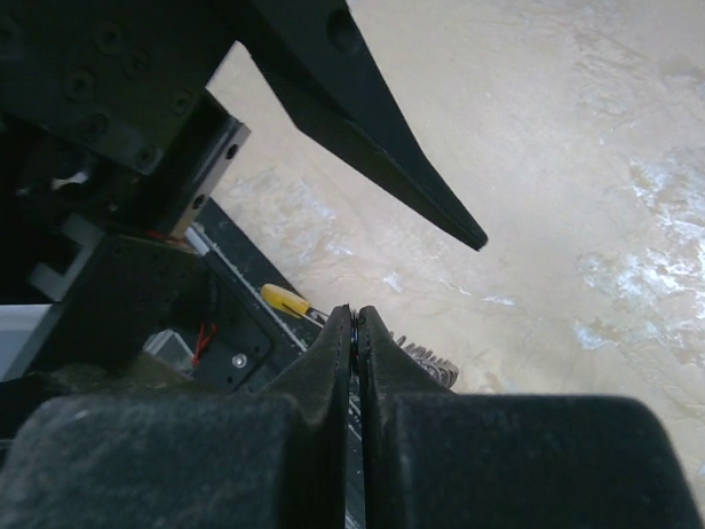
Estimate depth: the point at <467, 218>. 13.4 cm.
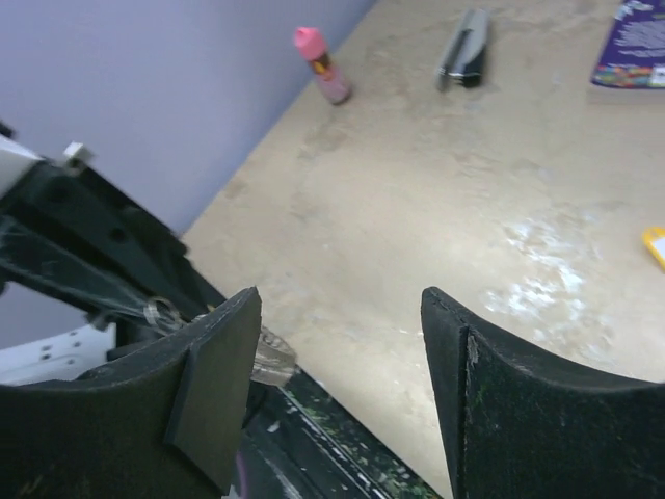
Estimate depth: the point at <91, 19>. 54.3 cm.
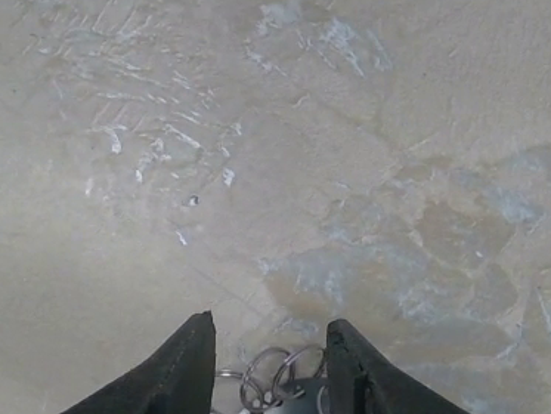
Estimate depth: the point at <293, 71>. 19.6 cm.
